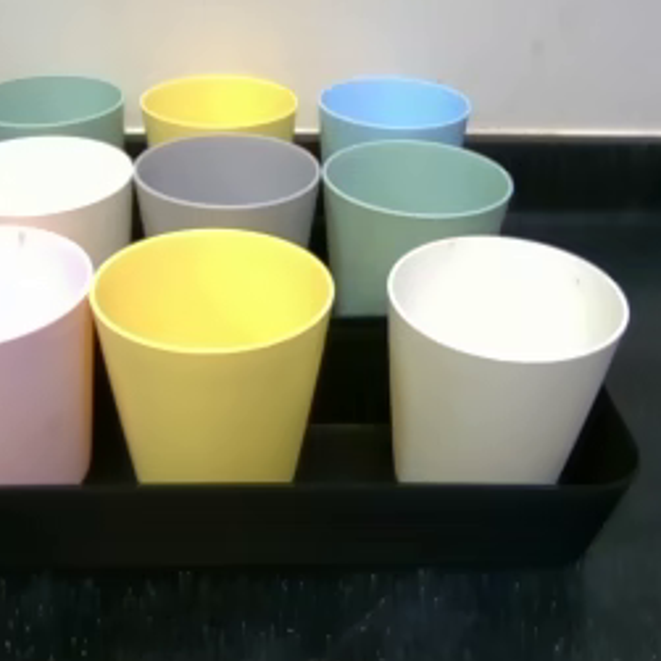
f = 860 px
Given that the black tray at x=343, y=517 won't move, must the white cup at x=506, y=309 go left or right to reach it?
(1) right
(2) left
(2) left
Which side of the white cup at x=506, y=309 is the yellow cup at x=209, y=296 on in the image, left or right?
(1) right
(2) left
(2) left
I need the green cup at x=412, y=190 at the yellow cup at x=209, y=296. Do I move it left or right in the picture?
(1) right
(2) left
(2) left
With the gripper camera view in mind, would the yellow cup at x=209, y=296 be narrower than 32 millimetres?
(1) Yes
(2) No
(2) No
